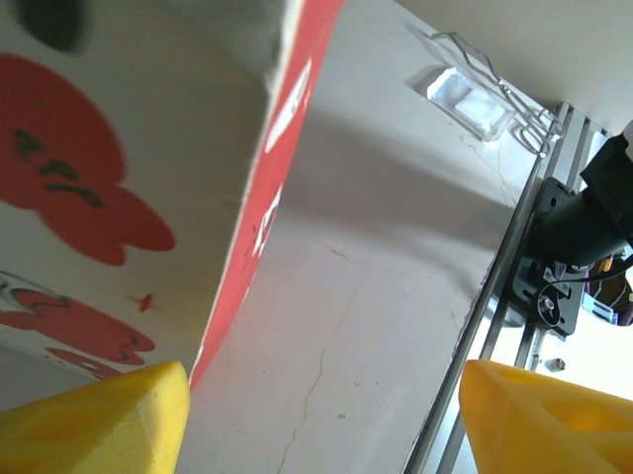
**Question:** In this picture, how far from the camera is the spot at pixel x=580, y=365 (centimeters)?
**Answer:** 33.8 centimeters.

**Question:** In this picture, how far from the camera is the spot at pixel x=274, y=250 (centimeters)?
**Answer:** 29.5 centimeters.

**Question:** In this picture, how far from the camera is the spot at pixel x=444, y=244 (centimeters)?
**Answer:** 35.7 centimeters.

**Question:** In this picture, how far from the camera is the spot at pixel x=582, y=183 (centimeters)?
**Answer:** 49.6 centimeters.

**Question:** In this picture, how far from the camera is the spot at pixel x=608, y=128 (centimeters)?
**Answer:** 58.7 centimeters.

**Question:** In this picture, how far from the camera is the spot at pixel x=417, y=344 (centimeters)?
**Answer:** 29.6 centimeters.

